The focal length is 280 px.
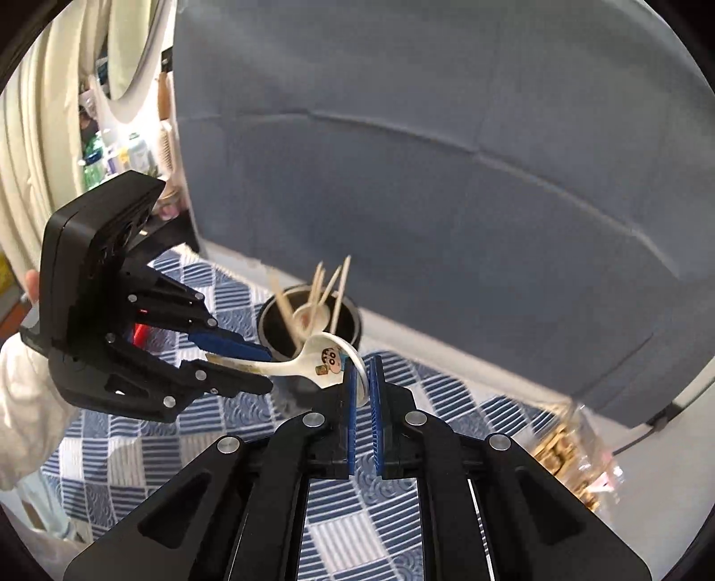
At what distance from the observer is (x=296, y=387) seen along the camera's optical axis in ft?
0.855

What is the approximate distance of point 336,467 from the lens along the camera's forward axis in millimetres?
67

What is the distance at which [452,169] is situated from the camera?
0.875ft

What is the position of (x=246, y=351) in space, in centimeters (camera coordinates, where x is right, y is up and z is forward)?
(-7.7, -3.8, 17.9)

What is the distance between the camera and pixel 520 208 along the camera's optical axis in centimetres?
25.3

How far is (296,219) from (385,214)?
0.158 metres

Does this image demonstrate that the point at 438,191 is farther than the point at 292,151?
No

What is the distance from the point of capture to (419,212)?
1.053 feet

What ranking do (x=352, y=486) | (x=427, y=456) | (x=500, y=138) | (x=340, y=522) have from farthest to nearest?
(x=352, y=486)
(x=340, y=522)
(x=500, y=138)
(x=427, y=456)

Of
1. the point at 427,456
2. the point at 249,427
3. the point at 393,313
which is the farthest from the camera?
the point at 393,313

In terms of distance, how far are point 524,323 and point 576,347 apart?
103 mm

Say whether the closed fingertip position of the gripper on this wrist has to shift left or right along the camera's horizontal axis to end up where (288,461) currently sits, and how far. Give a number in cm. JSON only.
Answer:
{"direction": "left", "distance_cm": 2.0}

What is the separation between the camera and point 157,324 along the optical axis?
156 millimetres

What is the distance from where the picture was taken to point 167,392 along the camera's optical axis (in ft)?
0.383

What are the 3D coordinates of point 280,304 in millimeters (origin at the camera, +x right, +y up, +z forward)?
(-80, -7, 282)

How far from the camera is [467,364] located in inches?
16.98

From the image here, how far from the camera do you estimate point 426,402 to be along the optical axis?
0.380 metres

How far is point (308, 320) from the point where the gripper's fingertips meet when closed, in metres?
0.170

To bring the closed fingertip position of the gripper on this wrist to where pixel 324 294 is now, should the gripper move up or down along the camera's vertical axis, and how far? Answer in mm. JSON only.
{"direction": "up", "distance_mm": 39}

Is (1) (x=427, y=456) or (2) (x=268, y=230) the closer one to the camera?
(1) (x=427, y=456)

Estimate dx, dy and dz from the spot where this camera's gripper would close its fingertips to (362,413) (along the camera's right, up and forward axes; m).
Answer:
(0.007, -0.128, 0.234)

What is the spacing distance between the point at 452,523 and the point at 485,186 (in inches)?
11.87

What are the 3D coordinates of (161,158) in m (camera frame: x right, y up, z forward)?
(-0.456, 0.324, 0.461)

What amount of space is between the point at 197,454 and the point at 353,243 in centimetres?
38.0

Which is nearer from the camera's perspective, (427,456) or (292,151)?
(427,456)

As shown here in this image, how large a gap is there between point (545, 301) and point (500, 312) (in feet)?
0.228

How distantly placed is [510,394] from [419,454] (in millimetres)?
419
